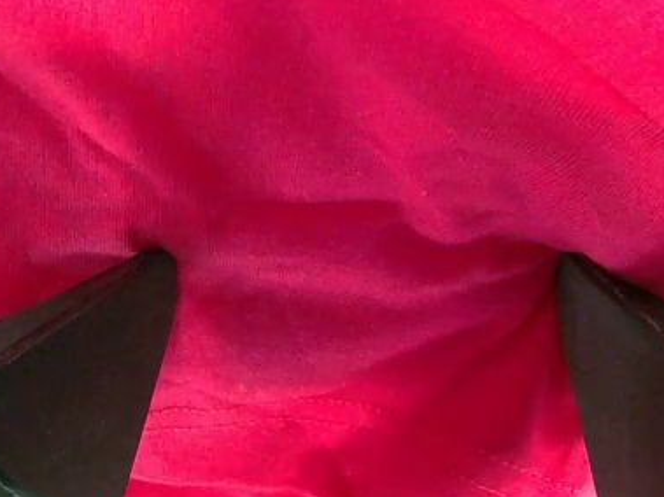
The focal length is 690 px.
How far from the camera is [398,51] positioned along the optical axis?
11.4 centimetres

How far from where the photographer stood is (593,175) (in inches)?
4.67

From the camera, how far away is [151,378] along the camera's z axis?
0.142 m

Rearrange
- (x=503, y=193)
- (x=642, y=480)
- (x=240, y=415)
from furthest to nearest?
(x=240, y=415) > (x=503, y=193) > (x=642, y=480)

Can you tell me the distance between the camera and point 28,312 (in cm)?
11.0

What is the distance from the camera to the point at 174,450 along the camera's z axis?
0.163 metres

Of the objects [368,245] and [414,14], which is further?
[368,245]

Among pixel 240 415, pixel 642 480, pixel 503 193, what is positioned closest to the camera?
pixel 642 480

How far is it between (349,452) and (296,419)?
0.047ft

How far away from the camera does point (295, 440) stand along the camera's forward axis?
164 mm

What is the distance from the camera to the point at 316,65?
0.387ft

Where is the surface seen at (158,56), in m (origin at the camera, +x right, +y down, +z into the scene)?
(-0.030, -0.033, 0.119)

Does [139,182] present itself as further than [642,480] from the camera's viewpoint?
Yes

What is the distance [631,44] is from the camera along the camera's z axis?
0.105 metres

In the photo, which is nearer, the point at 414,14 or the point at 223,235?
the point at 414,14

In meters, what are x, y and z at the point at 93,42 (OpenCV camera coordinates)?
(-0.041, -0.035, 0.118)

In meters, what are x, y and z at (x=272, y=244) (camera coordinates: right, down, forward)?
(-0.011, -0.001, 0.136)

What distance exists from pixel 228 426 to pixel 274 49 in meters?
0.087

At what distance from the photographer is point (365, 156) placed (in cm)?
12.6

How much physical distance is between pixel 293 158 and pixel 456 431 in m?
0.072

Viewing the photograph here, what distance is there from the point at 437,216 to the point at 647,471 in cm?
5.6

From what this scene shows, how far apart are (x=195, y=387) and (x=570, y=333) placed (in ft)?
0.266
